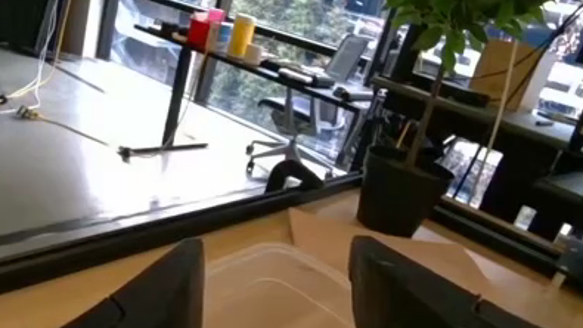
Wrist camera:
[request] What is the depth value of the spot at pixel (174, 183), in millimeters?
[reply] 2544
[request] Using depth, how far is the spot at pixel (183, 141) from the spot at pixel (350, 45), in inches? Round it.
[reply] 48
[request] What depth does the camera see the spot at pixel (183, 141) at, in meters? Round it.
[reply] 3.14
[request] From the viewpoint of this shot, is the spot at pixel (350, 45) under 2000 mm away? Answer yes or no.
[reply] no
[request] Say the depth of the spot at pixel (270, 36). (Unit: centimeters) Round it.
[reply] 363
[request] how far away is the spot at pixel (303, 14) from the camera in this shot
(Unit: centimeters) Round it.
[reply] 355
